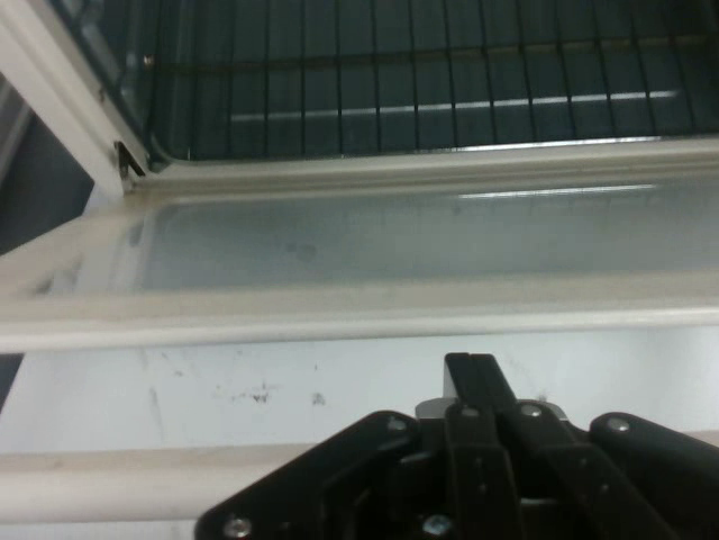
What's the straight distance from the surface at (539, 33) over to the surface at (497, 458) (metres)? Reply in plain English. 0.414 m or so.
Work out how far the surface at (458, 128) is from the camera's viewpoint. Report lengths in metres. Reply in plain English. Around 0.445 m.
Depth estimate for the surface at (78, 395), please. Report lengths in metres. Reply in plain English. 0.406 m from the camera.
How far is the surface at (78, 395) away from the surface at (364, 141) (metres)? Reply in plain English. I'd say 0.236 m.
Identify the one closer to the camera: the surface at (294, 428) or the surface at (497, 458). Reply in plain English. I'd say the surface at (497, 458).
Give the depth of the surface at (364, 141) relative to the camera. Report lengths in metres. Reply in plain English. 0.446 m.
